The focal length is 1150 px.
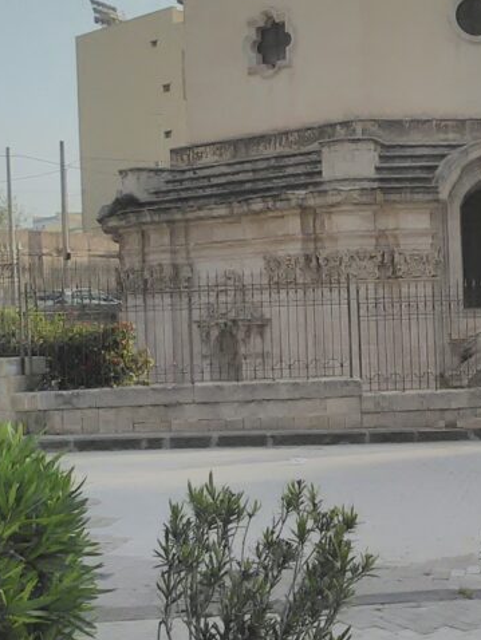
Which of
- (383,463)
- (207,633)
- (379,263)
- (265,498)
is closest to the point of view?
(207,633)

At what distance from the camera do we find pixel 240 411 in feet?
48.9

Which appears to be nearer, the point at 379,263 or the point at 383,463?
the point at 383,463

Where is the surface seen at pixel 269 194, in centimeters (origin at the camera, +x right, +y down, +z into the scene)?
(52, -215, 1993)

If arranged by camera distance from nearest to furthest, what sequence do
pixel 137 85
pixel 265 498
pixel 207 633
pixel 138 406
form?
pixel 207 633 < pixel 265 498 < pixel 138 406 < pixel 137 85

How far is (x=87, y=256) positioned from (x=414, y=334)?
2291 centimetres

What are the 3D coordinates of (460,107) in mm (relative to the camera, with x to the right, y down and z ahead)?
(4041, -3909, 21098)

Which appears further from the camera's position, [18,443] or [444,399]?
[444,399]

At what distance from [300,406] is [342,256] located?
16.9 feet

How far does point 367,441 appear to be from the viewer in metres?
14.3

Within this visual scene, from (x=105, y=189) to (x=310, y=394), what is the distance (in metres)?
35.4

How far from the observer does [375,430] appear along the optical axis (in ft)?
47.3

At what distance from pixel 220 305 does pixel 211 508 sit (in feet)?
53.2

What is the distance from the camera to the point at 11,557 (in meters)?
3.69

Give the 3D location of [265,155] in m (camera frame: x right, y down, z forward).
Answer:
(0.49, -3.06, 21.75)

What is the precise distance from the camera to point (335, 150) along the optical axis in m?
19.2

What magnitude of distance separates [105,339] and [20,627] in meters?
12.3

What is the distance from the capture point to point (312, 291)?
19332 mm

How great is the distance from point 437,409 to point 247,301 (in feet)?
17.9

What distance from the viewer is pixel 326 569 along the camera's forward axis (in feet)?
13.3

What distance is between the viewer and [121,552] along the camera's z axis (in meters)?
8.33

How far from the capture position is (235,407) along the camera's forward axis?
14906 millimetres

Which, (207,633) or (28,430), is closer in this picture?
(207,633)
